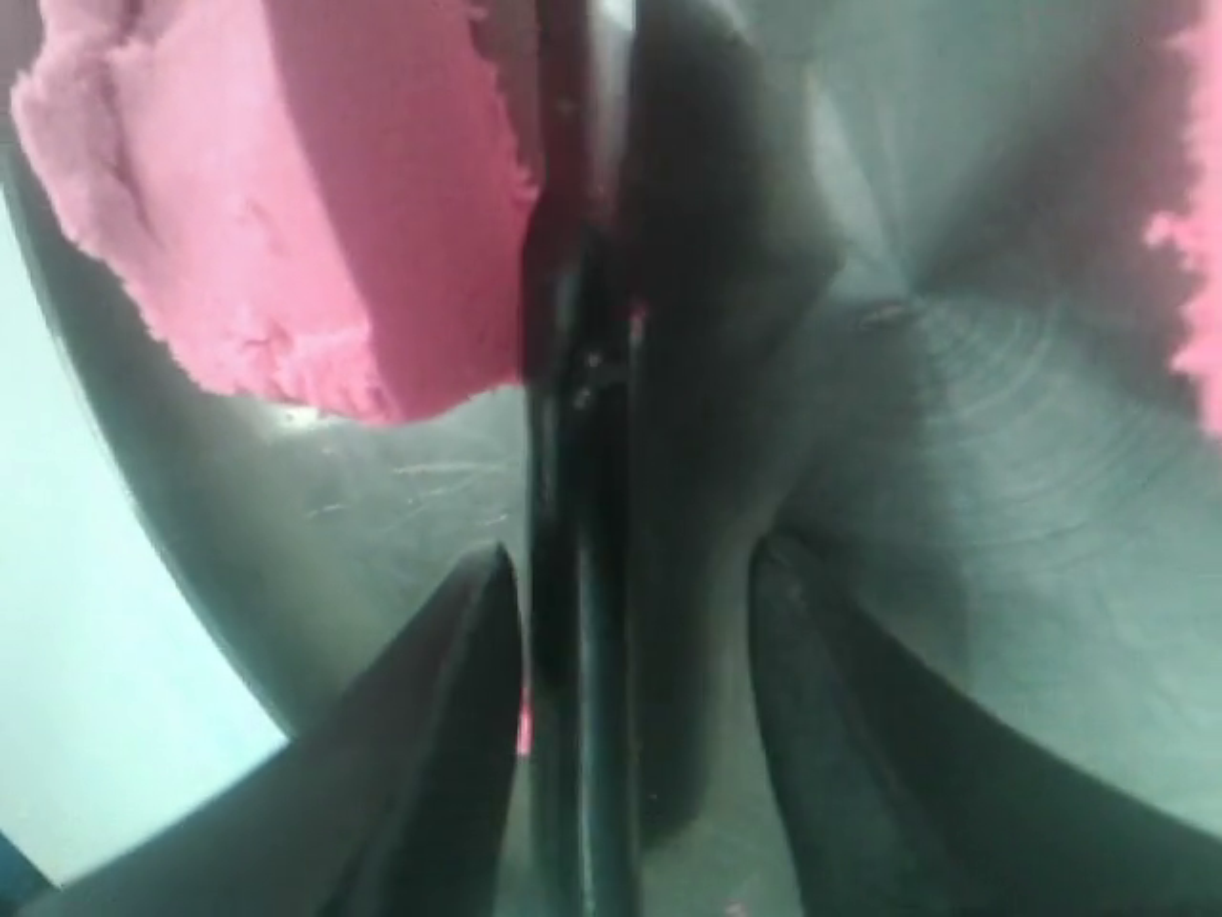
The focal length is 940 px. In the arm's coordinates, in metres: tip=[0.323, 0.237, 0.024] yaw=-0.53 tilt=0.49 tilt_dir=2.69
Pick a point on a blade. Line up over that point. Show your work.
Blade: at (575, 575)
Where the gripper would land: (620, 678)
Gap right in the picture ≈ -0.005 m
Gap up in the picture ≈ 0.016 m
Picture right, in the arm's axes = (cos(yaw), sin(yaw)) = (cos(-0.53), sin(-0.53)) = (0.863, -0.506)
Picture up, in the arm's axes = (-sin(yaw), cos(yaw)) = (0.506, 0.863)
Move = gap right · picture right + gap up · picture up = -0.005 · (0.863, -0.506) + 0.016 · (0.506, 0.863) = (0.004, 0.016) m
Goal = tip + move = (0.323, 0.237) + (0.004, 0.016) = (0.327, 0.253) m
Distance to move = √(0.004² + 0.016²) = 0.016 m
Lined up before moving (within 0.02 m)? 0.016 < 0.02, so yes
